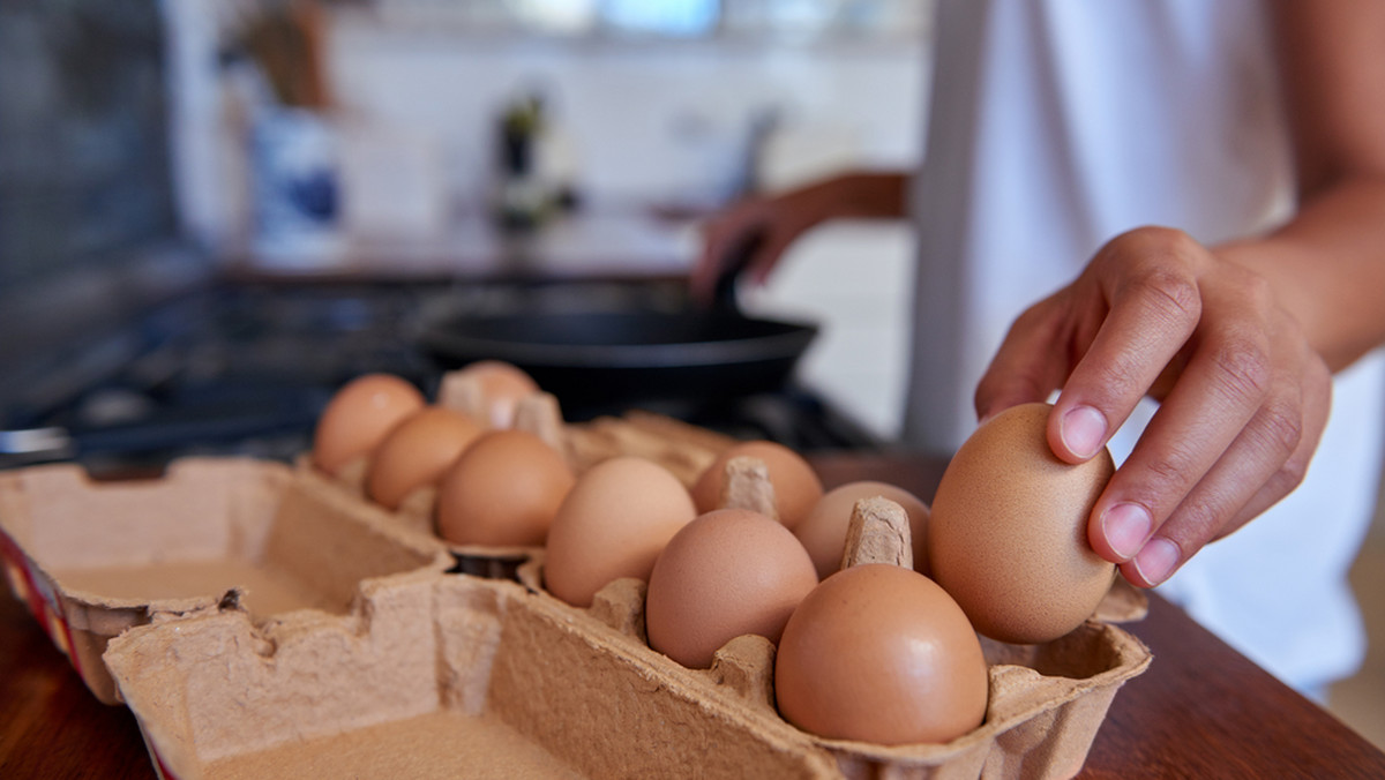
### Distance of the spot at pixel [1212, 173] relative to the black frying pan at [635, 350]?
43.4 cm

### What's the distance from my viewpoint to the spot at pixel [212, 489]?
63.9 cm

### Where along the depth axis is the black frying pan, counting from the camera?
84.9 cm

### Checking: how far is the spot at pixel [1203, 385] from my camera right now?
50.2 cm

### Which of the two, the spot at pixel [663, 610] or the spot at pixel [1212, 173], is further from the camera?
the spot at pixel [1212, 173]

